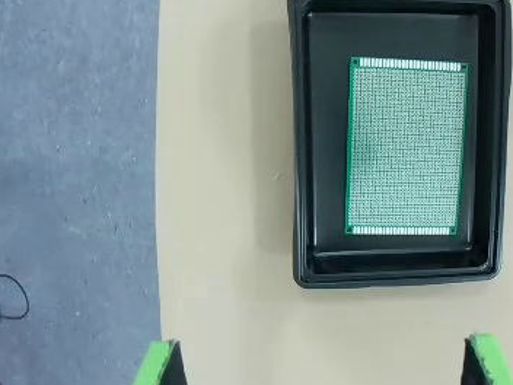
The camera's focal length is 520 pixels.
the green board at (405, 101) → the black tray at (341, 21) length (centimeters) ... 6.8
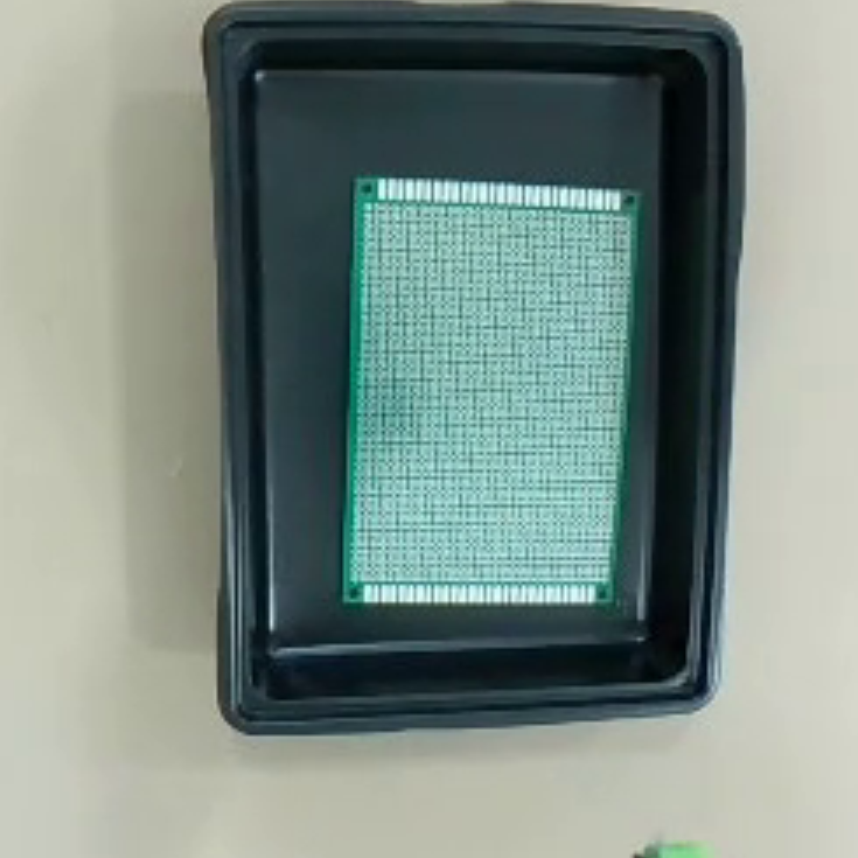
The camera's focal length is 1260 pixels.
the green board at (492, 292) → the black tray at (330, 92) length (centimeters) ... 7.0
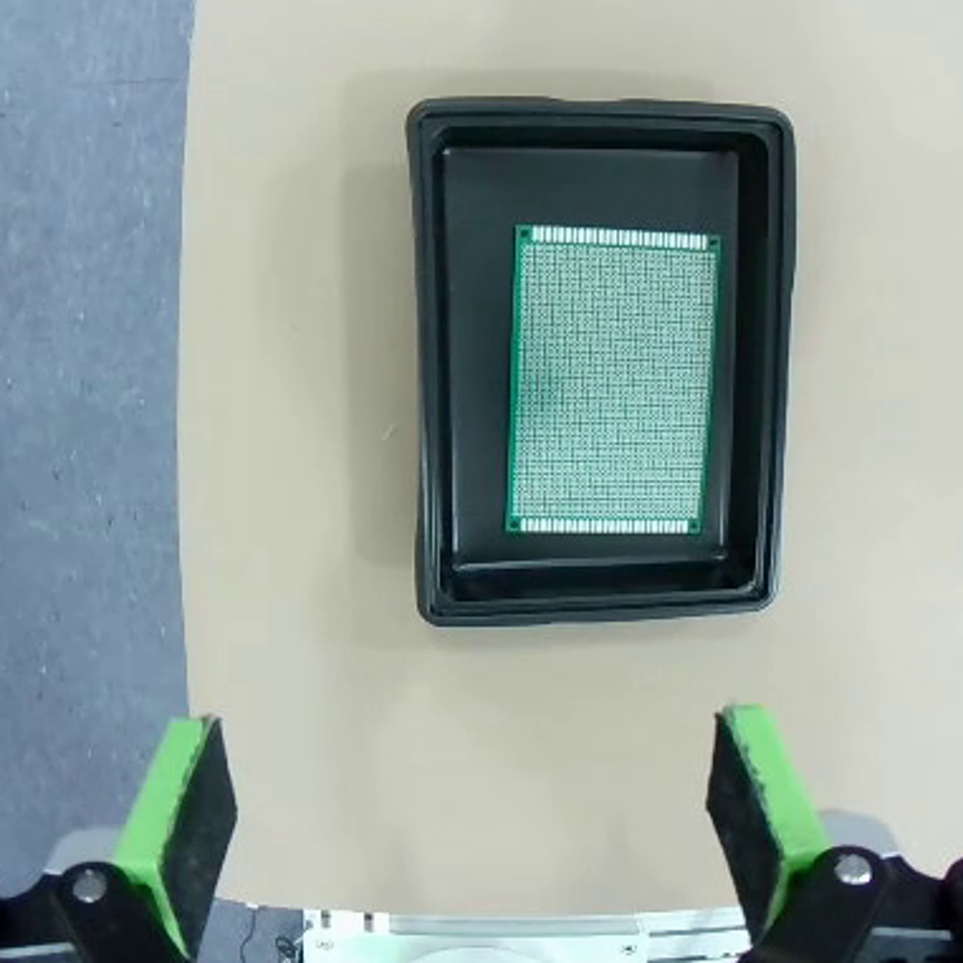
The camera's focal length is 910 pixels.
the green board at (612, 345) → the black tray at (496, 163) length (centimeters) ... 8.2
